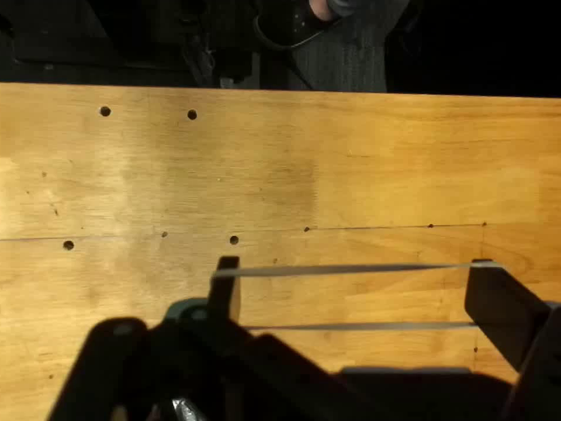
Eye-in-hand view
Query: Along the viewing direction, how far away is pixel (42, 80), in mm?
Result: 1160 mm
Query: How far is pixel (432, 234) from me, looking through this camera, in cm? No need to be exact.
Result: 48 cm
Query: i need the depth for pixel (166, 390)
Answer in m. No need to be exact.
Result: 0.11 m
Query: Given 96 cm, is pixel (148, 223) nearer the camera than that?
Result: Yes
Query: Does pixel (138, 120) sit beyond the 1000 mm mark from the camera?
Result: No
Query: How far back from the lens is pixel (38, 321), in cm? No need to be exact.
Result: 41 cm
